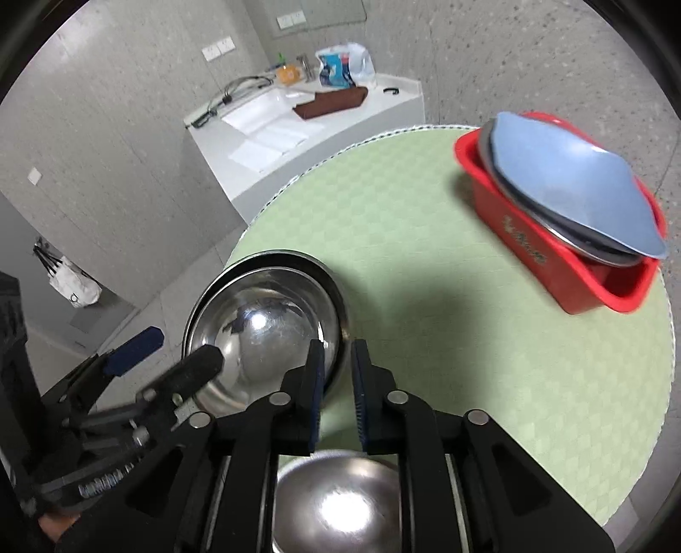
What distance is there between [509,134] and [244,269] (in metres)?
0.274

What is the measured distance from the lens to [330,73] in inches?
26.66

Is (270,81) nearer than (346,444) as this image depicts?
No

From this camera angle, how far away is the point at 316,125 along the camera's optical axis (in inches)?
23.69

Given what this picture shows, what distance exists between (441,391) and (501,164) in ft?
0.596

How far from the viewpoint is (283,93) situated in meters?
0.896

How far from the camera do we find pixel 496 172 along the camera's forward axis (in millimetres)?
160

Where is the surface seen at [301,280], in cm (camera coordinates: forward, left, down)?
(20.3, 2.6, -0.1)

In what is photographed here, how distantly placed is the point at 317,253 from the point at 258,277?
82mm

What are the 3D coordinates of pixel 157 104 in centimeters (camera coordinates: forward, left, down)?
(92.8, 95.4, -94.7)

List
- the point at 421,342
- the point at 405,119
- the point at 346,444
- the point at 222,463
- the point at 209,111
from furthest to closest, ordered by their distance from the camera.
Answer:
the point at 209,111 → the point at 405,119 → the point at 421,342 → the point at 346,444 → the point at 222,463

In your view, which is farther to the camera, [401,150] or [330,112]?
[330,112]

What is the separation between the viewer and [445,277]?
0.228 metres

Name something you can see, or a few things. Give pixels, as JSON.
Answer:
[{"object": "white bag", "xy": [72, 285]}]

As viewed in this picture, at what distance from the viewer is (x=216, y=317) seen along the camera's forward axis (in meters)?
0.205

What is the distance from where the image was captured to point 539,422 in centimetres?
14.0

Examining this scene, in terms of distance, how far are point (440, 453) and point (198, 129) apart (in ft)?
4.388

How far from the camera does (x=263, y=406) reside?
0.235 ft
